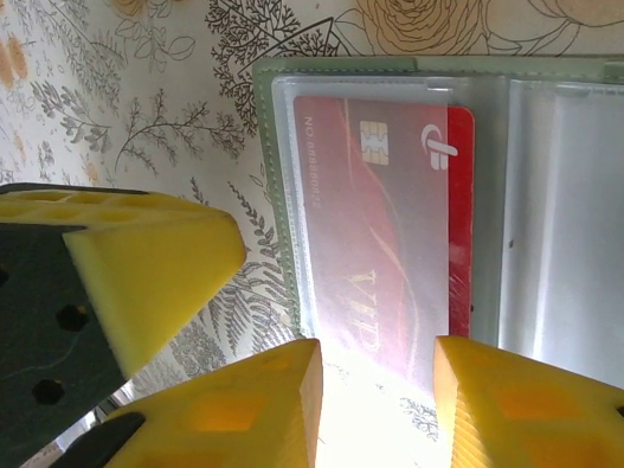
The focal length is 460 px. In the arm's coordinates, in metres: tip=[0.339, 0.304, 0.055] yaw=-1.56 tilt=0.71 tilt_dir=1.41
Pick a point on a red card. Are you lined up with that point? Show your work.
Red card: at (370, 243)
Where the gripper would land, going straight down: (457, 293)
Gap right in the picture ≈ -0.028 m
Gap up in the picture ≈ 0.005 m
Picture right, in the arm's axes = (cos(yaw), sin(yaw)) = (cos(-1.56), sin(-1.56)) = (0.011, -1.000)
Picture up, in the arm's axes = (-sin(yaw), cos(yaw)) = (1.000, 0.011)
Move = gap right × picture right + gap up × picture up = -0.028 × (0.011, -1.000) + 0.005 × (1.000, 0.011) = (0.005, 0.028) m
Goal = tip + move = (0.339, 0.304) + (0.005, 0.028) = (0.344, 0.332) m
Length of the move = √(0.005² + 0.028²) = 0.028 m
Lined up (within 0.02 m)? 0.028 ≥ 0.02, so no
